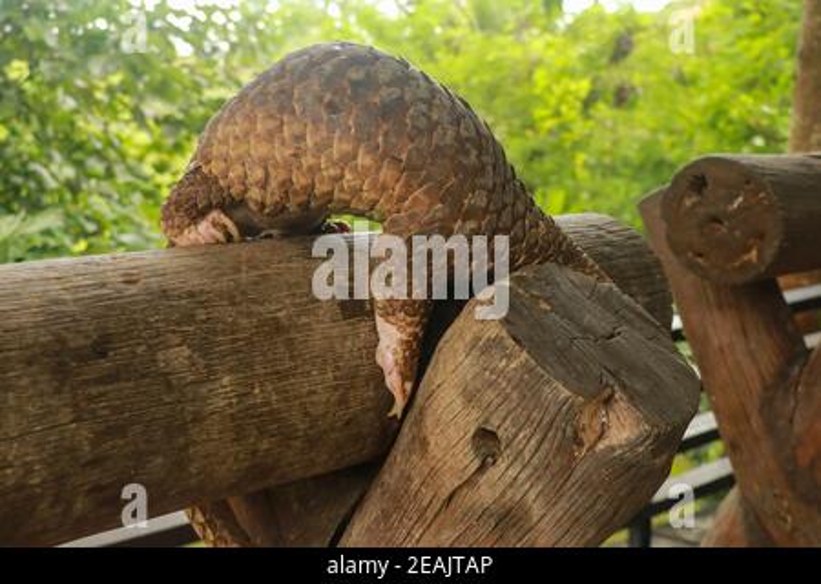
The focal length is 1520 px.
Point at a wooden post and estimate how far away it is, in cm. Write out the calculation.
Location: (535, 422)
Endpoints: (342, 542), (666, 331)
Span in the image = sqrt((666 - 342)^2 + (542 - 331)^2) = 387 px
True span: about 33.0 cm
Depth = focal length * true span / span in the image = 1520 * 33.0 / 387 = 129.6 cm
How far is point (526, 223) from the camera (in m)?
1.402
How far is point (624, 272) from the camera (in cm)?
165.2
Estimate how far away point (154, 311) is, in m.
1.228
